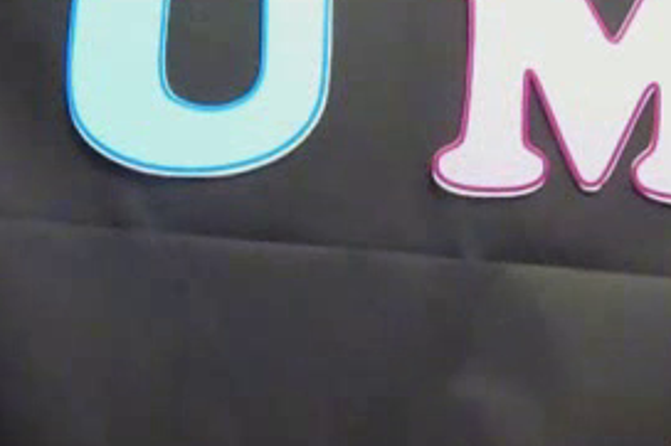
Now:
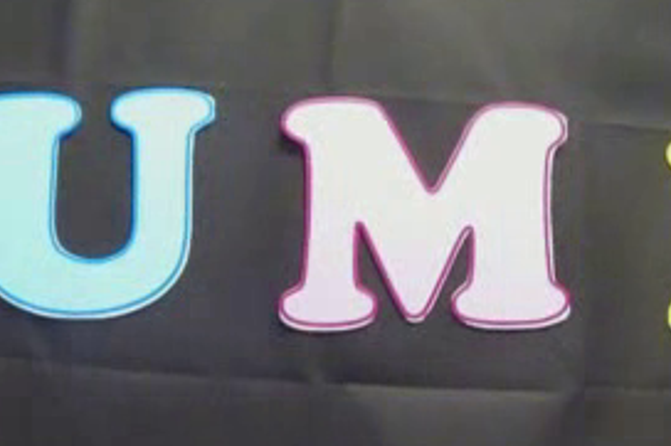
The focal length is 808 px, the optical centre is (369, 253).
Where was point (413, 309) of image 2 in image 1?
[588, 175]
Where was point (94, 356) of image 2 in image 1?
[207, 222]
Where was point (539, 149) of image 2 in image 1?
out of view
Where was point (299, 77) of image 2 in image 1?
out of view
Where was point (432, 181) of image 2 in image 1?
[613, 28]
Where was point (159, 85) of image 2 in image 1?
out of view
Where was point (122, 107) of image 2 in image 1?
out of view
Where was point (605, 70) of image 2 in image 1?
out of view
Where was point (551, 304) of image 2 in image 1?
out of view
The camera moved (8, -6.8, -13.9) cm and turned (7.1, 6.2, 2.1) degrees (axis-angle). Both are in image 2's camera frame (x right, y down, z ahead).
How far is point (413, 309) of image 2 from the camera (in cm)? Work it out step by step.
Same point in image 1: (588, 175)
Lens distortion: too large to triangulate
Depth by eye ≈ 95.2 cm
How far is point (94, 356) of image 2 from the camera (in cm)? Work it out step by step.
Same point in image 1: (207, 222)
Lens distortion: too large to triangulate
Depth by eye ≈ 90.3 cm
